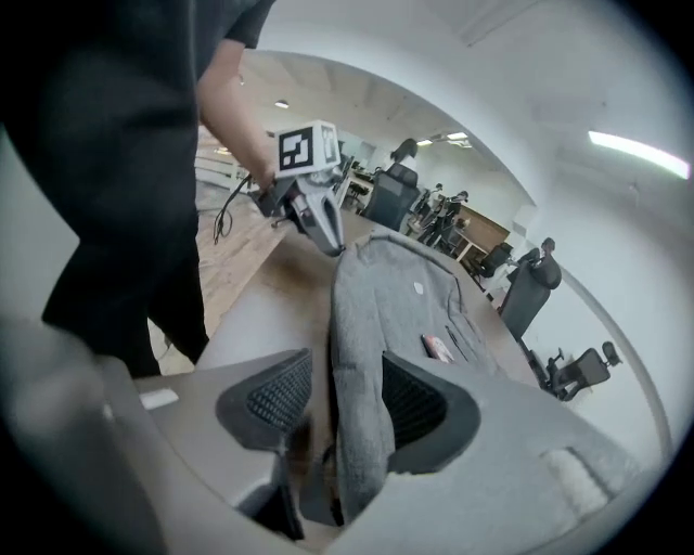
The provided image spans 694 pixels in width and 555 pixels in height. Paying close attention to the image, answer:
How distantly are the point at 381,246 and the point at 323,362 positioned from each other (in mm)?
251

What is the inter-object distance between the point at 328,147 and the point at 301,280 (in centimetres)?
20.0

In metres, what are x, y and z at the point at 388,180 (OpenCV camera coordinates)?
(0.407, -0.893, 1.466)

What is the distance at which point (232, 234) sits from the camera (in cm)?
143.9

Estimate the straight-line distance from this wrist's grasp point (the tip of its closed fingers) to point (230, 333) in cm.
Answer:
13.1

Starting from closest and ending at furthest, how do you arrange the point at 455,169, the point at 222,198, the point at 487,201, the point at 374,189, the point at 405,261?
the point at 405,261 → the point at 374,189 → the point at 222,198 → the point at 487,201 → the point at 455,169

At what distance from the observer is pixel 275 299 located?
0.702 ft

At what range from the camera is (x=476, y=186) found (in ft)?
10.921

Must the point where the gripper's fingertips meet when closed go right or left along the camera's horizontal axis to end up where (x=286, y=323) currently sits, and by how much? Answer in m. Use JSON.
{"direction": "left", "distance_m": 0.069}

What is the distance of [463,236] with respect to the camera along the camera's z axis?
3164 mm

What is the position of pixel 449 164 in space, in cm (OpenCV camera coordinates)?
(323.5, -339.7, 415.5)

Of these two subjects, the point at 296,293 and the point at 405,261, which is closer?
the point at 296,293

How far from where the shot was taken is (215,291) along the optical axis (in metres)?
0.946

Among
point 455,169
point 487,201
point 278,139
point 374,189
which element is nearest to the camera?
point 278,139

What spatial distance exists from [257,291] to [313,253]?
0.485ft

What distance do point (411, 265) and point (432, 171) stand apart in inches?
234.30

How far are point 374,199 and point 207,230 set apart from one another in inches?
67.78

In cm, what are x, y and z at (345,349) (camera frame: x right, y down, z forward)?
(-0.2, 8.0, 15.8)

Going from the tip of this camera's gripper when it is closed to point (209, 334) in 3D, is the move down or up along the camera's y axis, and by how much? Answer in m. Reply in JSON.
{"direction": "down", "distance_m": 0.304}

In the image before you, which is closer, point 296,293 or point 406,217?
point 296,293

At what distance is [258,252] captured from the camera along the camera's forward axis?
1.400m

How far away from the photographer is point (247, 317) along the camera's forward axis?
177 mm

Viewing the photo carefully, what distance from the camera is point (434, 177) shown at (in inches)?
180.92

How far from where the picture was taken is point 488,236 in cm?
292.8

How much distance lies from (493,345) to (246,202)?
276.3 centimetres

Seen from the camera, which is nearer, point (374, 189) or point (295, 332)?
point (295, 332)

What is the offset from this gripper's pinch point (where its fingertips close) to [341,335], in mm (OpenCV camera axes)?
(0, 15, 61)
